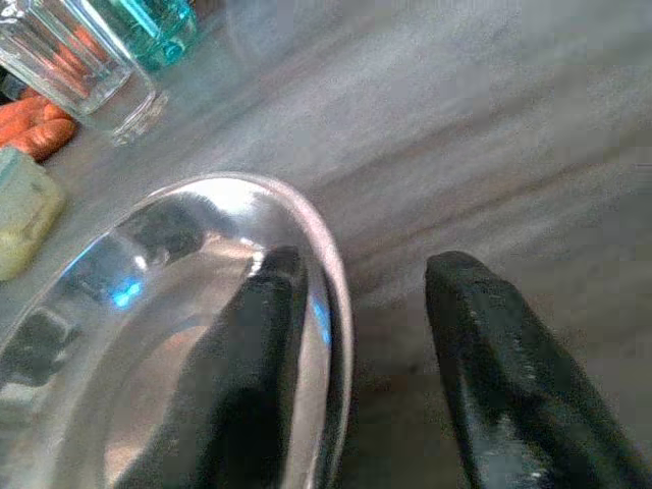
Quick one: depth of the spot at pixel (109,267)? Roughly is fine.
That's 19 centimetres.

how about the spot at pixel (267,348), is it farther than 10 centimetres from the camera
No

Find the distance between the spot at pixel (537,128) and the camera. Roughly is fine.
Estimated at 12 centimetres.

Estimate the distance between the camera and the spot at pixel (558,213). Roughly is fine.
It's 10 centimetres away.

